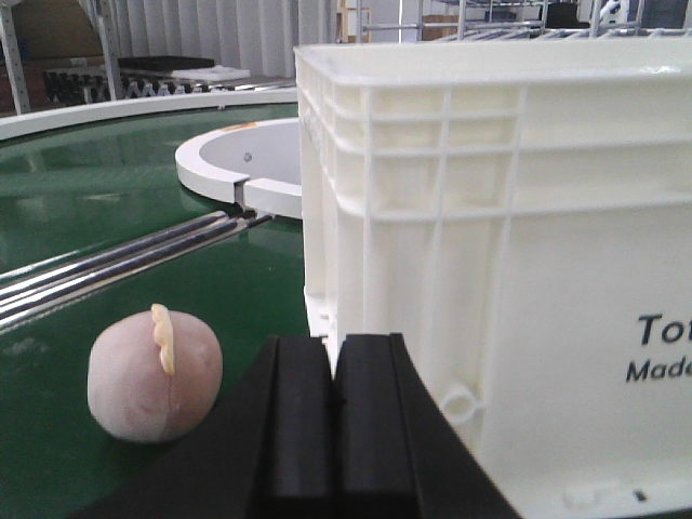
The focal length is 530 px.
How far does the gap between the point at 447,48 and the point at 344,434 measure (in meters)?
0.41

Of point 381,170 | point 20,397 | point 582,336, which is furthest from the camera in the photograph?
point 20,397

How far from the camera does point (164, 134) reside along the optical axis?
4.058 feet

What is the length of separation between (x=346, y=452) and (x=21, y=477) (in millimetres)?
311

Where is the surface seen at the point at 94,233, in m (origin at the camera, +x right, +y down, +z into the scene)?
(-0.300, -0.005, 0.675)

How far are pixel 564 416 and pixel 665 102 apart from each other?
0.15 meters

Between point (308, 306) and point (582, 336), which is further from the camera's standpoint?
point (308, 306)

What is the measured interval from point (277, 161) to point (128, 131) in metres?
0.39

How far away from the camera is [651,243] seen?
226 millimetres

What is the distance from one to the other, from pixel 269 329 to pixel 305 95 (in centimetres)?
19.8

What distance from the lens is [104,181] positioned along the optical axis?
0.88 metres

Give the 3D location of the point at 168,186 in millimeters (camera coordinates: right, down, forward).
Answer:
(-262, -80, 848)

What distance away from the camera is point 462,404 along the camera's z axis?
0.25 m

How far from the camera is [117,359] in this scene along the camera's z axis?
1.016 ft

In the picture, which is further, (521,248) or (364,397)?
(521,248)

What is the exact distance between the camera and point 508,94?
0.19 meters

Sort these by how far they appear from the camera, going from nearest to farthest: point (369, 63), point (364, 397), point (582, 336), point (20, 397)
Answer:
point (364, 397) < point (582, 336) < point (20, 397) < point (369, 63)

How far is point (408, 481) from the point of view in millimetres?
73

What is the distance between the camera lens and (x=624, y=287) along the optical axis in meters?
0.23

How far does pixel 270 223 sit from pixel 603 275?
506mm

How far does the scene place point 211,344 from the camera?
0.35m

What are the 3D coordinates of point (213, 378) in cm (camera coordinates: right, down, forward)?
(-7.5, 8.9, 33.6)

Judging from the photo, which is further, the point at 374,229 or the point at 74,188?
the point at 74,188
